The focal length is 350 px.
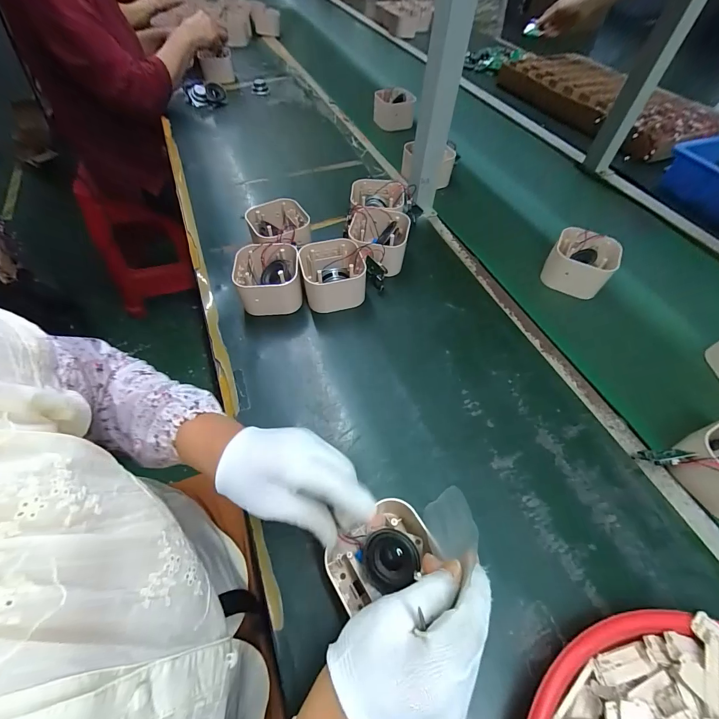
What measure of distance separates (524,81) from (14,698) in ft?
4.567

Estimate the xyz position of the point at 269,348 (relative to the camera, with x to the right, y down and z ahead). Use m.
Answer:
(-0.124, -0.015, 0.475)

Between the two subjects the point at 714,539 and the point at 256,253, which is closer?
the point at 714,539

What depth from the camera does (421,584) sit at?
0.247 metres

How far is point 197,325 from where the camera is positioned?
4.686ft

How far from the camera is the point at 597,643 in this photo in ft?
0.917

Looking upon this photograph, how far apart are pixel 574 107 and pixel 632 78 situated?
0.218 meters

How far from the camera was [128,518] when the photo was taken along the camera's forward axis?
0.226 metres

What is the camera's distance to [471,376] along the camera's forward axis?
44.7cm

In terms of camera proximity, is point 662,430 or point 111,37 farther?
point 111,37

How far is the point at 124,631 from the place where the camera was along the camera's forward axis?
0.195 m

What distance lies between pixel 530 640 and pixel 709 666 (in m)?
0.126

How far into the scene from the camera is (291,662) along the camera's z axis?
0.292 m

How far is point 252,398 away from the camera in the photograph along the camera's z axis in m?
0.433

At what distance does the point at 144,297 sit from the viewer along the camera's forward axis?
4.386 feet

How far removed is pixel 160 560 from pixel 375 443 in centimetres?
23.2

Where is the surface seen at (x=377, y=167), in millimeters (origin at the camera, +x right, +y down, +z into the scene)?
(38, -404, 729)

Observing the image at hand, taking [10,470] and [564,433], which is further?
[564,433]

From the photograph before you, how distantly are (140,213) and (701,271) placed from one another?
140.7cm

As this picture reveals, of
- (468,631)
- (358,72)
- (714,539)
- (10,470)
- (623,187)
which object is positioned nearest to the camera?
(10,470)

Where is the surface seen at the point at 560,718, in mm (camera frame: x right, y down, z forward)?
(154, 275, 265)

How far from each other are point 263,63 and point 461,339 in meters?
1.116

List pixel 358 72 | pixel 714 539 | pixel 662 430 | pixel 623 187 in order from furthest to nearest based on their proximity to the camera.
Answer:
1. pixel 358 72
2. pixel 623 187
3. pixel 662 430
4. pixel 714 539
